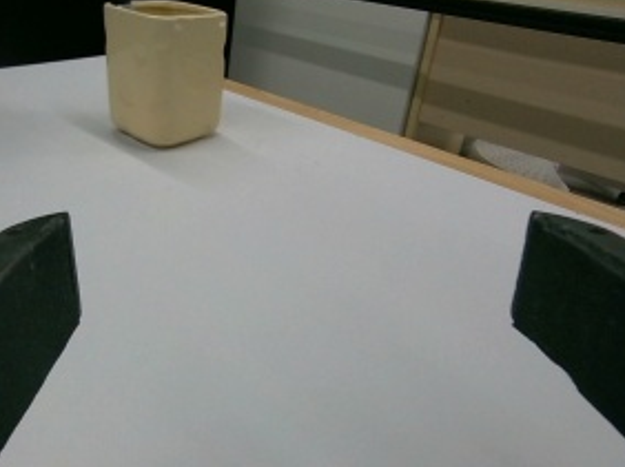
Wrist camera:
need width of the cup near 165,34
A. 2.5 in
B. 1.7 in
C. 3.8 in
C
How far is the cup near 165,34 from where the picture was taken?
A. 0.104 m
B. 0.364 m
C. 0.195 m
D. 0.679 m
B
